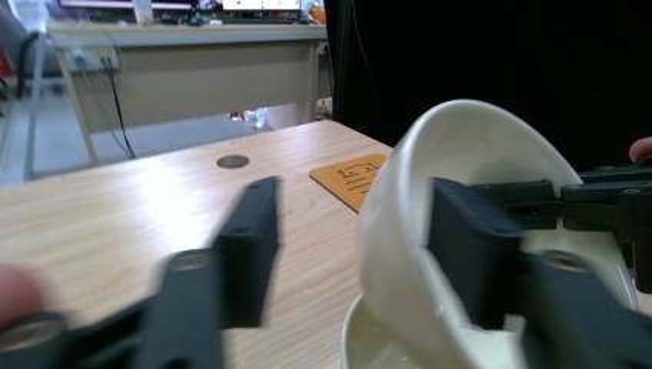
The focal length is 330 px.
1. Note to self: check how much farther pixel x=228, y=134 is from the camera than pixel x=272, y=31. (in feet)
2.1 ft more distance.
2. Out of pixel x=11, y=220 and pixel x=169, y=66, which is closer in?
Pixel x=11, y=220 is closer to the camera.
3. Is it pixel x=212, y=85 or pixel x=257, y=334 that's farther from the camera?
Pixel x=212, y=85, it's more distant.
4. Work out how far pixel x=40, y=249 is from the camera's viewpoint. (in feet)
About 1.1 ft from the camera.
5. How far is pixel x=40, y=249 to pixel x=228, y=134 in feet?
approx 6.9 ft
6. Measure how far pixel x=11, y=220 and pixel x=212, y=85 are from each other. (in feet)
4.6 ft
